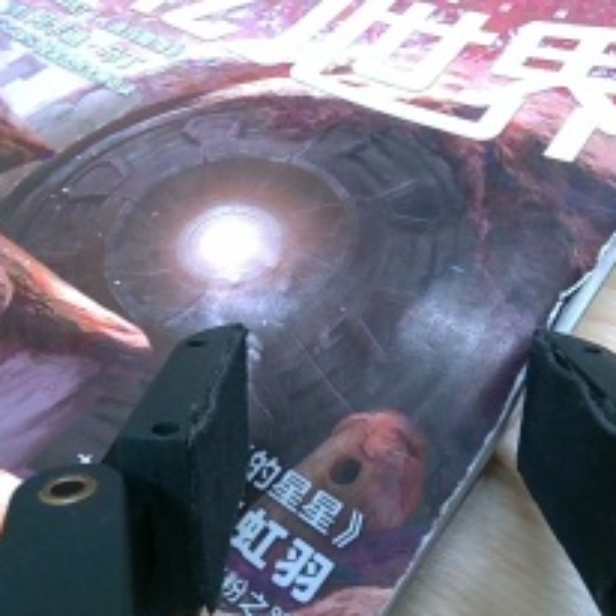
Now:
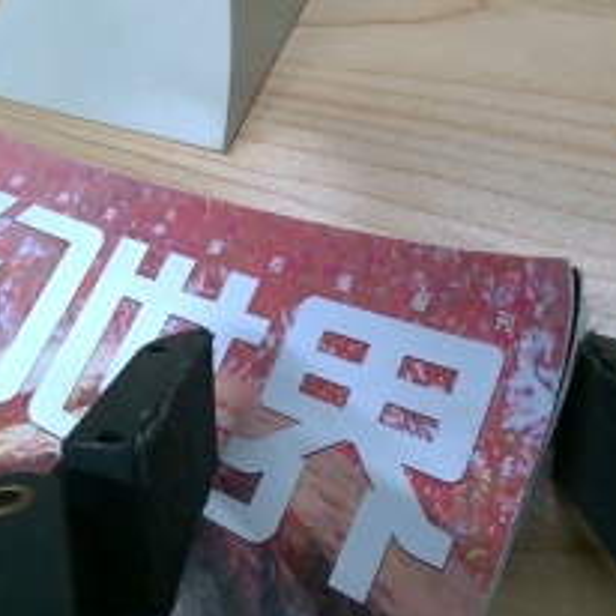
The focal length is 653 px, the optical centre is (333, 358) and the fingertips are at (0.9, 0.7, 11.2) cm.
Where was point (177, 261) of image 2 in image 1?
[422, 6]
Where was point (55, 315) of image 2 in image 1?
[317, 26]
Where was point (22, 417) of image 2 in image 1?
[284, 74]
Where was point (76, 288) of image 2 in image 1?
[336, 14]
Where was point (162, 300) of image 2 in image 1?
[408, 24]
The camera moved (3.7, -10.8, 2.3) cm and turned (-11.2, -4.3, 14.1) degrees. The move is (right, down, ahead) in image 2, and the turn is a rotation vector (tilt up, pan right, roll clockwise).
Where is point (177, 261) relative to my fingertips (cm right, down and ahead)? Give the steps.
Match in image 1: (422, 6)
Lens distortion: small
Corrected for the turn = (422, 6) rotated by (11.2, 4.3, -14.1) degrees = (369, -204)
Parallax in y = -204 - 261 = -465 px
Pixels from centre = -204 - 358 = -562 px
Depth = (focal length * move down - pixels from centre * move ahead) / parallax = (653 * (-10.8) - (-562) * 2.3) / (-465) = (-7052.4 - (-1292.6)) / (-465) = -5759.8 / (-465) = 12.4 cm
Right of the camera = (x - centre x) * depth / focal length = (177 - 333) * 12.4 / 653 = -3.0 cm
Down from the camera = (y - centre y) * depth / focal length = (261 - 358) * 12.4 / 653 = -1.8 cm
Offset = (right, down, depth) - fingertips = (-3.0, -1.8, 12.4) - (0.9, 0.7, 11.2) = (-3.9, -2.5, 1.2) cm
Is that point where the fingertips would close? no
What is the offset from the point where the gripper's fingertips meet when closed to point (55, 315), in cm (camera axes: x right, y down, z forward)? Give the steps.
Match in image 1: (317, 26)
Lens distortion: small
Corrected for the turn = (317, 26) rotated by (11.2, 4.3, -14.1) degrees = (259, -142)
Parallax in y = -142 - 315 = -457 px
Pixels from centre = -142 - 358 = -500 px
Depth = (focal length * move down - pixels from centre * move ahead) / parallax = (653 * (-10.8) - (-500) * 2.3) / (-457) = (-7052.4 - (-1150)) / (-457) = -5902.4 / (-457) = 12.9 cm
Right of the camera = (x - centre x) * depth / focal length = (55 - 333) * 12.9 / 653 = -5.5 cm
Down from the camera = (y - centre y) * depth / focal length = (315 - 358) * 12.9 / 653 = -0.8 cm
Offset = (right, down, depth) - fingertips = (-5.5, -0.8, 12.9) - (0.9, 0.7, 11.2) = (-6.4, -1.5, 1.7) cm
Is that point where the fingertips would close? no
